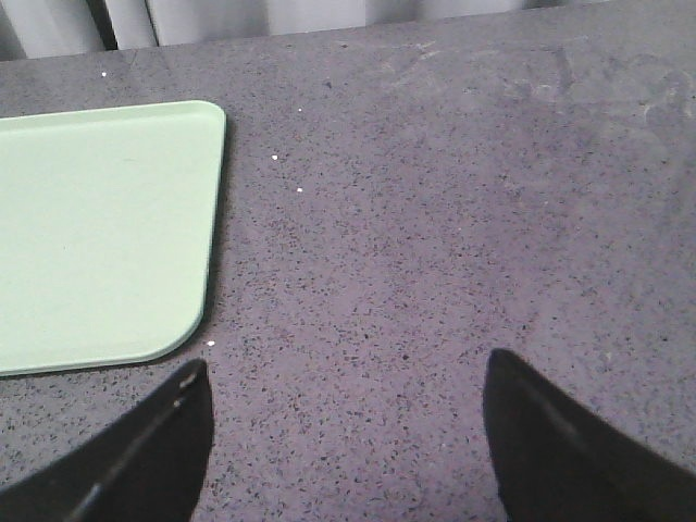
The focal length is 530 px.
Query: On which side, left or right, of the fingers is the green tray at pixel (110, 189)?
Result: left
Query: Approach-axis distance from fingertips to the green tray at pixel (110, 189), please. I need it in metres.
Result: about 0.314m
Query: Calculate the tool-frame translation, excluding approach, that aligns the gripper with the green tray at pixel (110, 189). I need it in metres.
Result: left 0.190m; down 0.035m
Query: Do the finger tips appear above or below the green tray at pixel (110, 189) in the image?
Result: below
